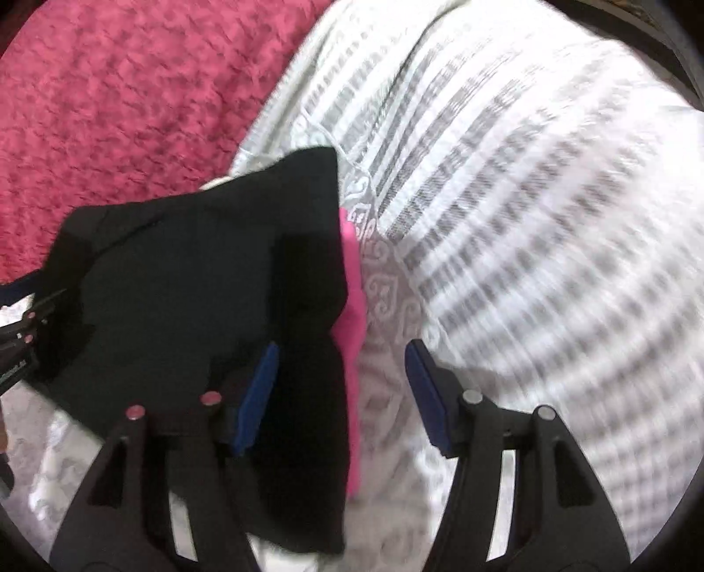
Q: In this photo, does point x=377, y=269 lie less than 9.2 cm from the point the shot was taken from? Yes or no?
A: No
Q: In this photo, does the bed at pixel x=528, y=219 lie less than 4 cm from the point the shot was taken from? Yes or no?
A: No
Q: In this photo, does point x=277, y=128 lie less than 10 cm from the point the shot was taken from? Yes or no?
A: No
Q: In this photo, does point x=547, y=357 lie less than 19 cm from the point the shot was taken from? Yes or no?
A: Yes
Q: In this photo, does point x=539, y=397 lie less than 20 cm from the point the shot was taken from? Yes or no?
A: Yes
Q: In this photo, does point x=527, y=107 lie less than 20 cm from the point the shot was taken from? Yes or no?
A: Yes
